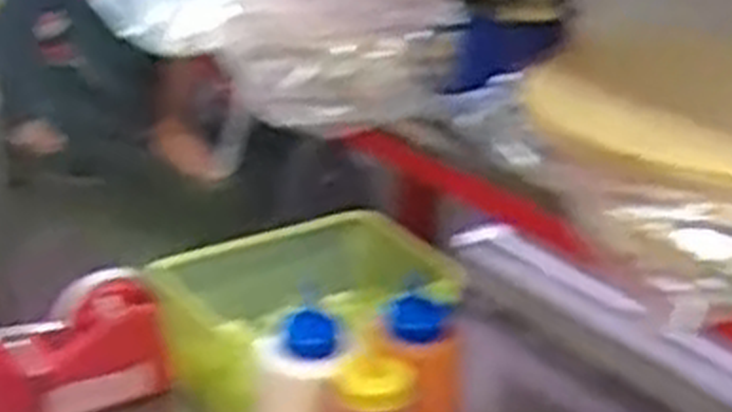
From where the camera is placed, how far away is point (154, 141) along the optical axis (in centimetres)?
293.7

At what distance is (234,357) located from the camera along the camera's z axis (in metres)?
0.929

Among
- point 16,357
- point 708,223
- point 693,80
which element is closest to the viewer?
point 708,223

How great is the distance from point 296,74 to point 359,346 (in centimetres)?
16.6

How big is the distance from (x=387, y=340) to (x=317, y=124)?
0.142 meters

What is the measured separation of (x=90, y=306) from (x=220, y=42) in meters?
0.250

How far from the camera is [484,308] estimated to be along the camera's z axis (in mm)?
1148

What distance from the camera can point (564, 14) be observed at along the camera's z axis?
710mm

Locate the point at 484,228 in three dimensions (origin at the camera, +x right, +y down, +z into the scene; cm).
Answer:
(12.5, 2.4, 123.3)

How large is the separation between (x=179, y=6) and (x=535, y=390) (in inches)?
17.98

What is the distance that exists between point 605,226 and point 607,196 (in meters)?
0.015

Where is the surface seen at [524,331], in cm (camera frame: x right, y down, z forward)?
(15.4, 12.2, 112.9)

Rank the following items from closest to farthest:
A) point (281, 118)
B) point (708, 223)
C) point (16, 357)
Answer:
point (708, 223)
point (281, 118)
point (16, 357)

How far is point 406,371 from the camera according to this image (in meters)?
0.651

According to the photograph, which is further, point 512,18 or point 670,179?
point 512,18

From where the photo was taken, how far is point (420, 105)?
2.423 ft

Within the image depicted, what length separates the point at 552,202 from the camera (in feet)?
1.909

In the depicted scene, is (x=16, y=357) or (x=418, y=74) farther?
(x=16, y=357)

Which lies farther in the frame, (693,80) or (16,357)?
(16,357)

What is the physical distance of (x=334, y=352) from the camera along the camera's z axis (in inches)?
26.56

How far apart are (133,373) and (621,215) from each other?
52.0cm

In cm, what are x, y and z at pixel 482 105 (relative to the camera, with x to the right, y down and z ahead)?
(6.2, -5.3, 62.1)

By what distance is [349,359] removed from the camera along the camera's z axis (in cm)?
66.0
